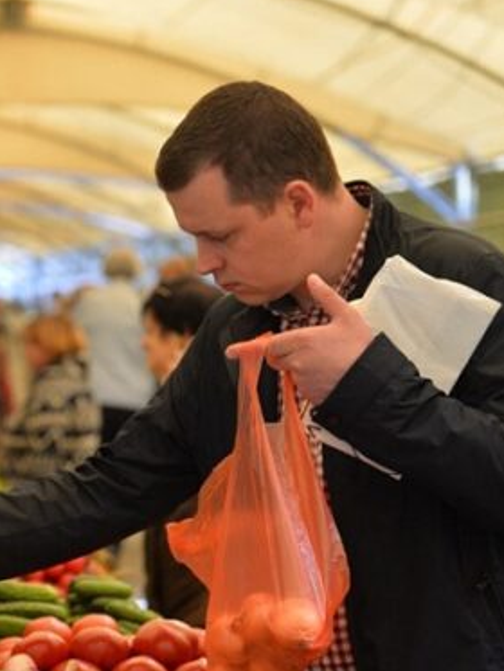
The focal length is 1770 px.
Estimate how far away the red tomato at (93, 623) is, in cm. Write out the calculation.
Opposite edges: (71, 623), (118, 623)
Physical span ~ 9.9 cm
Span in the image = 118 - 71 = 47 px
Depth = focal length * physical span / span in the image = 1770 * 9.9 / 47 = 372.8 cm
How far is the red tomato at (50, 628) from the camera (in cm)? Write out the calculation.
Opposite edges: (25, 626), (71, 630)
Physical span ~ 10.1 cm
Span in the image = sqrt((71 - 25)**2 + (630 - 626)**2) = 46 px
Depth = focal length * physical span / span in the image = 1770 * 10.1 / 46 = 388.6 cm
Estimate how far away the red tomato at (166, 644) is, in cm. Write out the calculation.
Opposite edges: (132, 644), (199, 644)
Physical span ~ 13.8 cm
Span in the image = 199 - 132 = 67 px
Depth = focal length * physical span / span in the image = 1770 * 13.8 / 67 = 364.6 cm
